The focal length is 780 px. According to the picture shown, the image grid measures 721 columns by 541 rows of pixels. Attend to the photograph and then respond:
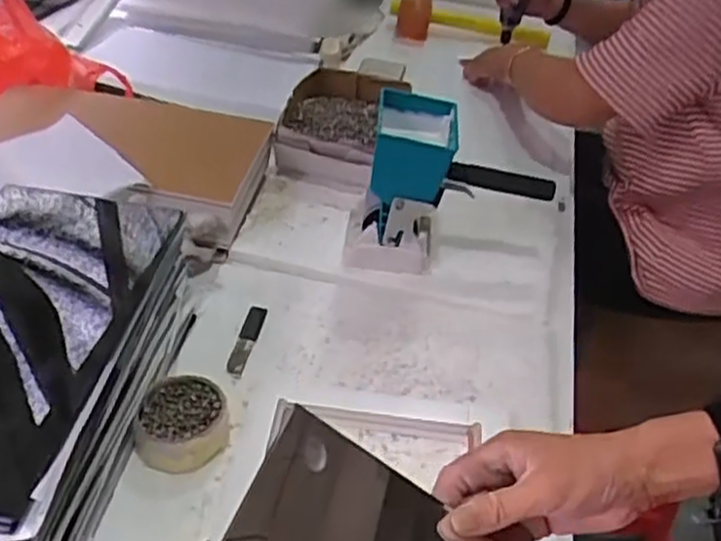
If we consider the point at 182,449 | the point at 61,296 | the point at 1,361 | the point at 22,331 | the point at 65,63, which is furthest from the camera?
the point at 61,296

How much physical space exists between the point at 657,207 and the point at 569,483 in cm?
79.7

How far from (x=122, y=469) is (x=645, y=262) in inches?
31.04

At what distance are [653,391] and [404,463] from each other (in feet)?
2.341

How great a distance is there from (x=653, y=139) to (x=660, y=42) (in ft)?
0.593

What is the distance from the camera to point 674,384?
1313 mm

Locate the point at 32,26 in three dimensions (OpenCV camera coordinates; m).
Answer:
(-0.489, -0.363, 1.165)

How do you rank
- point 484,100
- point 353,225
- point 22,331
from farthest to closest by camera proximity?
point 22,331
point 484,100
point 353,225

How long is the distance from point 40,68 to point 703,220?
3.268ft

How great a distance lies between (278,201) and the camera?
109.6cm

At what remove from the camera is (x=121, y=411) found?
71.2cm

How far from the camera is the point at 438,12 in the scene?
1.643 metres

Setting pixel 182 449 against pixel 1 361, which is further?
pixel 1 361

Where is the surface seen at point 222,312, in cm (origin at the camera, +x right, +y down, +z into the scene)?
(-16.1, 4.8, 90.9)

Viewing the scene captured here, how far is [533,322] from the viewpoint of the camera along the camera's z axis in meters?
0.935

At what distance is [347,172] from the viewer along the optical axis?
109.7 centimetres

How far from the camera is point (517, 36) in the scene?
1419mm

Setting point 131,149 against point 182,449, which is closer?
point 182,449

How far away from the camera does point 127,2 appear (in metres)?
1.534

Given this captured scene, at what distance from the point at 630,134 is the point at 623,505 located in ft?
2.704

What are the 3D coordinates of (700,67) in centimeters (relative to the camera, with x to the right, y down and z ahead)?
(43.9, -26.2, 99.8)

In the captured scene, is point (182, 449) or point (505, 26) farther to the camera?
point (505, 26)

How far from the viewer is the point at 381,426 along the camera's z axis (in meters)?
0.773
